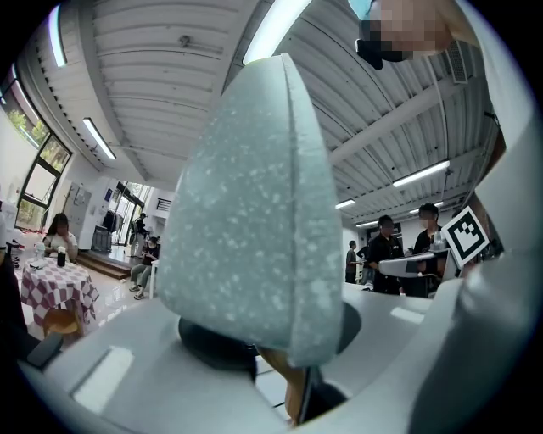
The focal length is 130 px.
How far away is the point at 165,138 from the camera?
1.84m

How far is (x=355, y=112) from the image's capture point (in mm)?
1376

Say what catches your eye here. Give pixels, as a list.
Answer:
- speckled pan (255,213)

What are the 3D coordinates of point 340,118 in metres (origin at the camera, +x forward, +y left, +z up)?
(1.530, -1.061, 1.489)

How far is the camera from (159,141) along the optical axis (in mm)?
1876

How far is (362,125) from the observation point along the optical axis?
1.54m

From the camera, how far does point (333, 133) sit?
1821 millimetres

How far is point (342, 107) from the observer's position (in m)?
1.36

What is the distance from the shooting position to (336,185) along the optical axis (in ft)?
10.91

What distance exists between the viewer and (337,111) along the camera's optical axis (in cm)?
143.7

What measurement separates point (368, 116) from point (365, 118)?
61 millimetres

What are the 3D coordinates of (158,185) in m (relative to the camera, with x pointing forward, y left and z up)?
(3.171, 3.497, 0.951)
